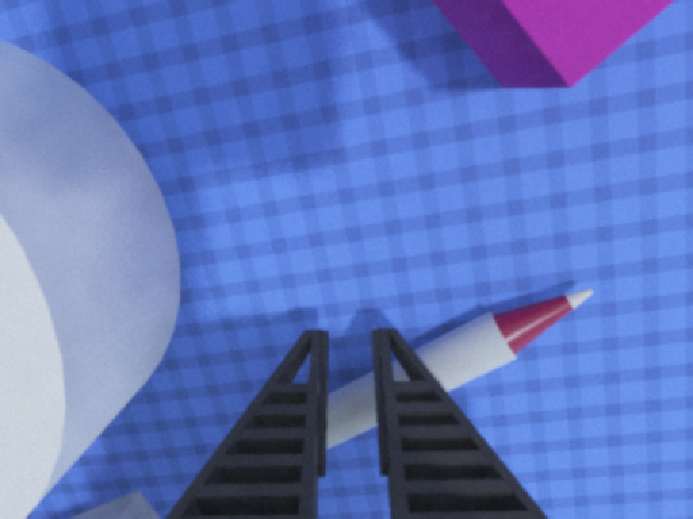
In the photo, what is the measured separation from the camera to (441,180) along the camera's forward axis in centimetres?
11.7

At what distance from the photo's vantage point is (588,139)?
11.1 cm

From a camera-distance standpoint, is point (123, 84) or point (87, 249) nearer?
point (87, 249)

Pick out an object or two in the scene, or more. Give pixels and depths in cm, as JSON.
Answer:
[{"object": "marker", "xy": [452, 358], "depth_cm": 11.8}]

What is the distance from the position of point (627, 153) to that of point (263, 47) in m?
0.083

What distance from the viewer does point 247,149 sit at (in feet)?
0.393

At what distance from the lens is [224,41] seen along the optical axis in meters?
0.113

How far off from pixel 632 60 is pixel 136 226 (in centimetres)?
11.1

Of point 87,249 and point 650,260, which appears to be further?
point 650,260

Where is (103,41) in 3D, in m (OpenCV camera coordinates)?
(-0.055, -0.049, 0.116)

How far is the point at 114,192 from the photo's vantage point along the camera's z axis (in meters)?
0.108

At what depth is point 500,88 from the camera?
11.0cm

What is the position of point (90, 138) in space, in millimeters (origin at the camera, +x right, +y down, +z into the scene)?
(-54, -26, 108)

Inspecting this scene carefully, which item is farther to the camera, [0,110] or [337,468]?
[337,468]

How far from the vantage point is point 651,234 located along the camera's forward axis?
0.380 ft

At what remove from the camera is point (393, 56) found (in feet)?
0.361

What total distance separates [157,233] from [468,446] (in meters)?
0.083

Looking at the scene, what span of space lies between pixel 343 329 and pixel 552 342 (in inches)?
2.06
